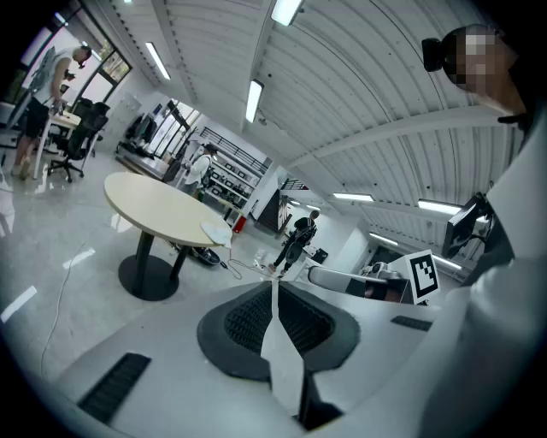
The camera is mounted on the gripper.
Input: Looking at this photo, what's the depth of the surface at (288, 130)? Write numbers in words.
Output: two hundred eighty-one centimetres
Input: Is the surface at (168, 179) located more distant from the camera compared to the surface at (362, 172)? (Y/N)
Output: N
Input: At what distance from the camera does the surface at (321, 196) appear? Write numbers in words.
Output: five hundred five centimetres
Input: Give me the range from the camera to the surface at (238, 192). Write numbers in words.
Output: three hundred ninety-six centimetres
Input: Work out how far the surface at (342, 123) is from the camera's viewpoint. Write numbers in words.
Output: one hundred seventy-six centimetres
